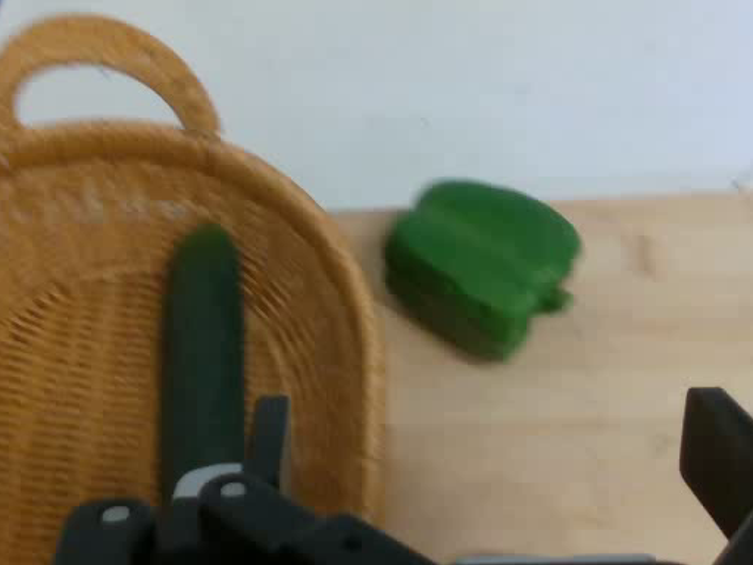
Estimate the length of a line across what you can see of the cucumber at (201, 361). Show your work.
Actual size ≈ 3.7 cm
Edges: (161, 361), (243, 361)
Apparent size = 243 - 161 = 82 px
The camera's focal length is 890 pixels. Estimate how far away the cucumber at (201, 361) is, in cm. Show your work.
Depth = focal length · actual size / apparent size = 890 · 3.7 / 82 = 40.2 cm
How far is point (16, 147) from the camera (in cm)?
41.1
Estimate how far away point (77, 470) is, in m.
0.423
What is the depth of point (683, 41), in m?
0.512
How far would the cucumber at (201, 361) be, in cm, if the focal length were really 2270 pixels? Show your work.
Depth = focal length · actual size / apparent size = 2270 · 3.7 / 82 = 102.4 cm
